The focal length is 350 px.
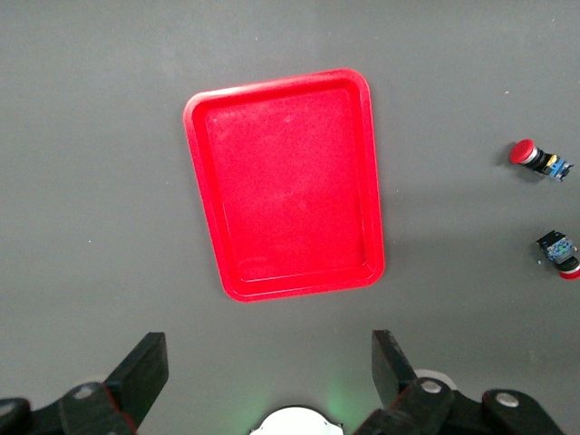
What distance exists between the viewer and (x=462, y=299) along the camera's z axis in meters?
0.61

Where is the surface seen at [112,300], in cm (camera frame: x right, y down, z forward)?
(-31.7, 13.9, 61.4)

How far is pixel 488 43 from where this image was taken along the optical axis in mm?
491

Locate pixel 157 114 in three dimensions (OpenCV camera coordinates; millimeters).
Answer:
(-202, -159, 521)

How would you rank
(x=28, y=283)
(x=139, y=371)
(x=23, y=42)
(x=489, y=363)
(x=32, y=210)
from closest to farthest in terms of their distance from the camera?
(x=139, y=371)
(x=23, y=42)
(x=32, y=210)
(x=28, y=283)
(x=489, y=363)

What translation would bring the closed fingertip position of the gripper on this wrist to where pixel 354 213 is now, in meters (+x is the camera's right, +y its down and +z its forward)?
(0.110, -0.075, 0.401)

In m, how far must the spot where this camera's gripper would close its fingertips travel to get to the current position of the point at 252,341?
0.50

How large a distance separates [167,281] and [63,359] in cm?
26.8

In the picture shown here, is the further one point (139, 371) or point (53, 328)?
point (53, 328)

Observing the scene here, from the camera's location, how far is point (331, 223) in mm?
570

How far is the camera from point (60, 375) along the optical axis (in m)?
0.66

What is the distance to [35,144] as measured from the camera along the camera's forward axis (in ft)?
1.75

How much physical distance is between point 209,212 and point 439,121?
14.75 inches

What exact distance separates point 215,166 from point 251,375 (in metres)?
0.40

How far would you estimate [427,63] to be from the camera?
49.9cm

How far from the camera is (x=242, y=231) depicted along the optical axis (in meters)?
0.57

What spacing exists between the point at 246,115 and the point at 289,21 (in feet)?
0.46

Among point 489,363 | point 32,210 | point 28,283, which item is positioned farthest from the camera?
point 489,363

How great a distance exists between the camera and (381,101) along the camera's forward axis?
51.5cm

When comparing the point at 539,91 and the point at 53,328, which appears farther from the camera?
the point at 53,328

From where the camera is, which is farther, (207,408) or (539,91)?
(207,408)

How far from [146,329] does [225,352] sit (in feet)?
0.49

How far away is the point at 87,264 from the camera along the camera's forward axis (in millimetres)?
593

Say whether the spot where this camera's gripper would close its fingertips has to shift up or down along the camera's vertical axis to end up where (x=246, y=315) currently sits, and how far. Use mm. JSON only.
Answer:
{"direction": "down", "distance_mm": 105}

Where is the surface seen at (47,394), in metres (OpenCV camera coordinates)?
(-0.476, 0.336, 0.676)

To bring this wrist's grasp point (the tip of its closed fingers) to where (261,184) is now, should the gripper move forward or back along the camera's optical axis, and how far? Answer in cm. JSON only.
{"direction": "forward", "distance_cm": 38.7}

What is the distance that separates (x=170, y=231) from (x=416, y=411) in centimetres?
53.8
